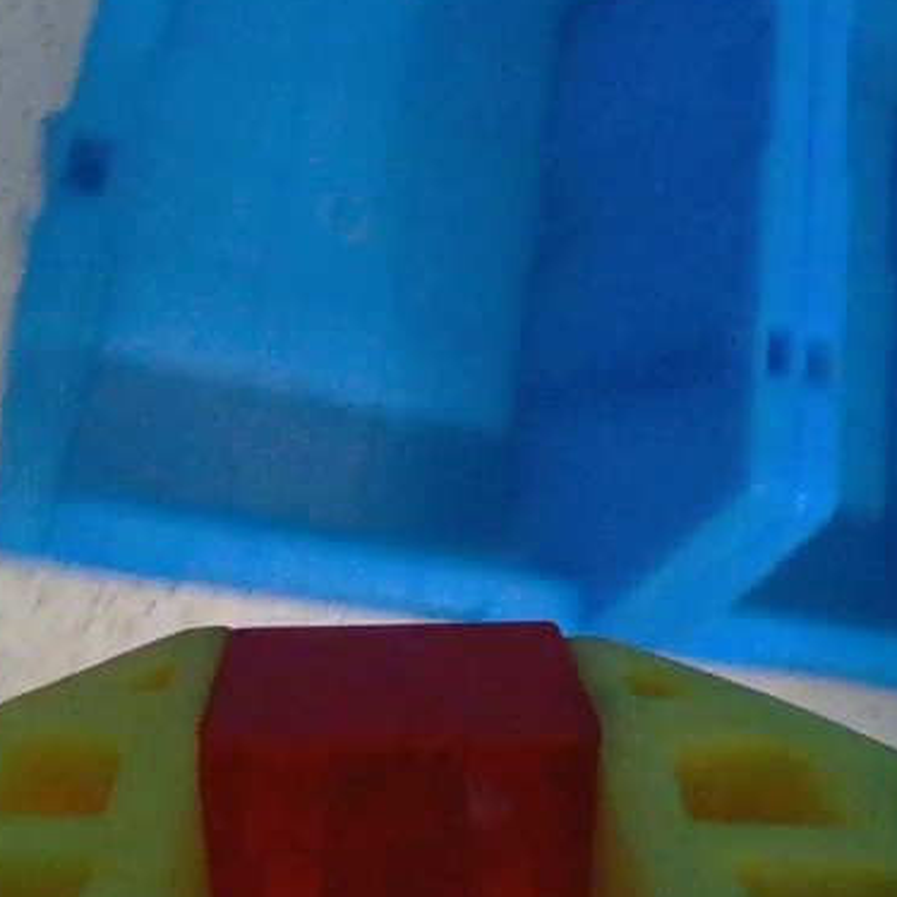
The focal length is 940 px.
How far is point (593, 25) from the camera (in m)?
0.302
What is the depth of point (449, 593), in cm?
22.3
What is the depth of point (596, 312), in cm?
25.8
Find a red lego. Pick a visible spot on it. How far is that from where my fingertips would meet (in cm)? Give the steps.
Where the fingertips would meet: at (398, 691), depth: about 9.3 cm
Red lego: at (399, 775), depth: about 6.6 cm
Ahead = object depth - fingertip depth = 6.6 - 9.3 = -2.7 cm
Right of the fingertips: about 0.0 cm
Down from the fingertips: about -0.4 cm
Straight-line distance = sqrt(ahead^2 + right^2 + down^2) = sqrt((-2.7)^2 + 0.0^2 + (-0.4)^2) = 2.7 cm
